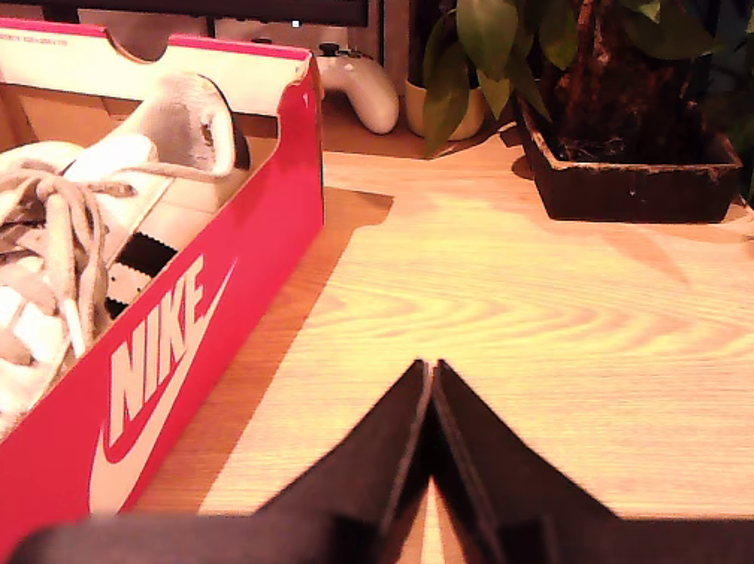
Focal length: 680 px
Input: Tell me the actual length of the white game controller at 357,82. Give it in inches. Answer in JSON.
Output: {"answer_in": 2.9}
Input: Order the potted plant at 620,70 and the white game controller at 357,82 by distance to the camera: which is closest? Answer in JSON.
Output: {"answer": "potted plant"}
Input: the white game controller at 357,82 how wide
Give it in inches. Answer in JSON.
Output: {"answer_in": 1.5}
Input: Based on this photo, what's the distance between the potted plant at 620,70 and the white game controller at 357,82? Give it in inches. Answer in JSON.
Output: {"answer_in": 8.0}
